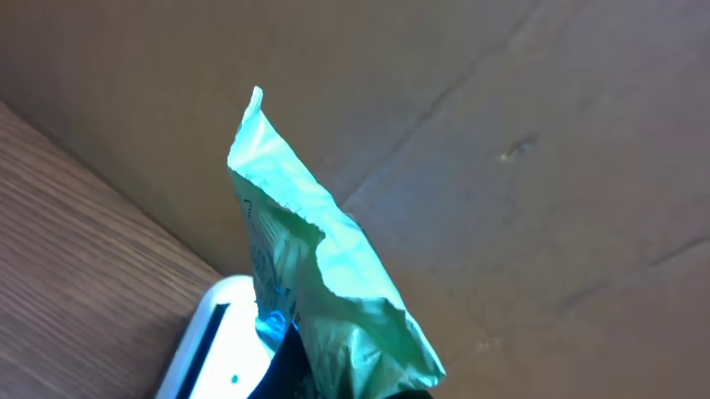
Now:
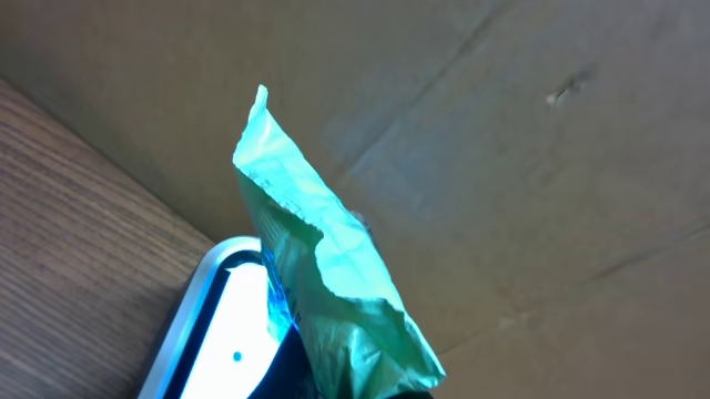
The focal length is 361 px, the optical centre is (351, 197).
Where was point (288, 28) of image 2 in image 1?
[281, 94]
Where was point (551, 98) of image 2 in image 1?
[504, 156]
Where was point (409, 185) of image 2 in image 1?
[389, 225]
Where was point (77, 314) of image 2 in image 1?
[97, 339]
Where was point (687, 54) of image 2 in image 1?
[606, 124]
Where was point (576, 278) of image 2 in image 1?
[539, 308]
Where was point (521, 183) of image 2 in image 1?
[484, 225]
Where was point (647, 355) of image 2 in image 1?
[609, 378]
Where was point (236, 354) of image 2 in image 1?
[234, 377]
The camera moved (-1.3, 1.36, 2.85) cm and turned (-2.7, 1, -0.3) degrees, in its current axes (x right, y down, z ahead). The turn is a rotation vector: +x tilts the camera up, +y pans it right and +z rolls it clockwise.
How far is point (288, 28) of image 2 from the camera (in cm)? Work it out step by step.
Same point in image 1: (281, 94)
Lens distortion: small
With the camera's turn undone = (281, 94) rotated by (2.7, -1, 0.3) degrees = (274, 75)
Disparity in y = 75 - 28 = 47 px
Pixels from centre = 75 - 197 = -122 px
Depth = (focal length * move down - pixels from centre * move ahead) / disparity = (361 * 1.36 - (-122) * 2.85) / 47 = (490.96 - (-347.7)) / 47 = 838.66 / 47 = 17.8 cm
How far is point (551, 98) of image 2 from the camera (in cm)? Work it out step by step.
Same point in image 1: (504, 156)
Lens distortion: small
With the camera's turn undone = (504, 156) rotated by (2.7, -1, 0.3) degrees = (498, 140)
Disparity in x = 498 - 551 = -53 px
Pixels from centre = 498 - 351 = 147 px
Depth = (focal length * move right - pixels from centre * move ahead) / disparity = (361 * (-1.3) - 147 * 2.85) / (-53) = (-469.3 - 418.95) / (-53) = -888.25 / (-53) = 16.8 cm
